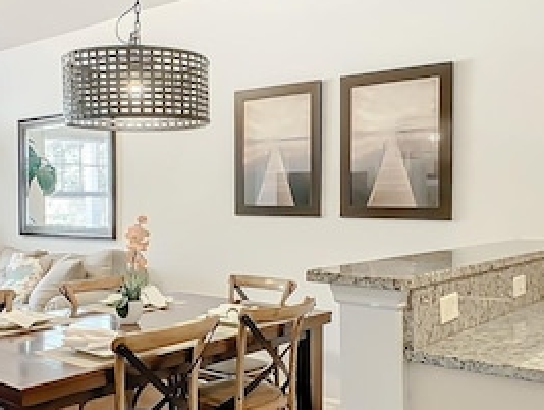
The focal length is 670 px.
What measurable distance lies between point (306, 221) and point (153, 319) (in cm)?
137

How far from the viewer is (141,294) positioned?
9.43 feet

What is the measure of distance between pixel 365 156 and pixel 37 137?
3350 mm

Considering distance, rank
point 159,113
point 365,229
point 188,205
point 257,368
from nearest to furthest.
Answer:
point 159,113
point 257,368
point 365,229
point 188,205

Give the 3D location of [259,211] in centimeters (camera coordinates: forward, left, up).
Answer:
(425, 8, -4)

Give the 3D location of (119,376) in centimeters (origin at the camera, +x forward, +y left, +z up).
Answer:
(208, 48, -54)

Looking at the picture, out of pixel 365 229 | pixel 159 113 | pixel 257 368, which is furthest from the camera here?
pixel 365 229

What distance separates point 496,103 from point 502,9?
0.45 meters

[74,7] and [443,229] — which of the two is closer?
[443,229]

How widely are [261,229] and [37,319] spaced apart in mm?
1766

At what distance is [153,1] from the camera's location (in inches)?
183

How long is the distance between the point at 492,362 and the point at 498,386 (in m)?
0.06

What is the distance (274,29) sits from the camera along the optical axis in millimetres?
4190

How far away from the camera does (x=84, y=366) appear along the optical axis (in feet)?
7.00

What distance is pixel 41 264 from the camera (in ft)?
17.0

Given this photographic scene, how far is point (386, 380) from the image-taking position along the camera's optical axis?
1.76 meters

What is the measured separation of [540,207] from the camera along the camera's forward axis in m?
3.22

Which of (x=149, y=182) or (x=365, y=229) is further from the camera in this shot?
(x=149, y=182)

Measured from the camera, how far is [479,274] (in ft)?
6.77

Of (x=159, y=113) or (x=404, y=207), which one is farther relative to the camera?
(x=404, y=207)

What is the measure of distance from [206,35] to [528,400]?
11.6ft

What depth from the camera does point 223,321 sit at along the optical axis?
9.23 feet

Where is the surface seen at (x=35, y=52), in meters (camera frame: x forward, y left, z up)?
(5.86, 2.10, 1.35)
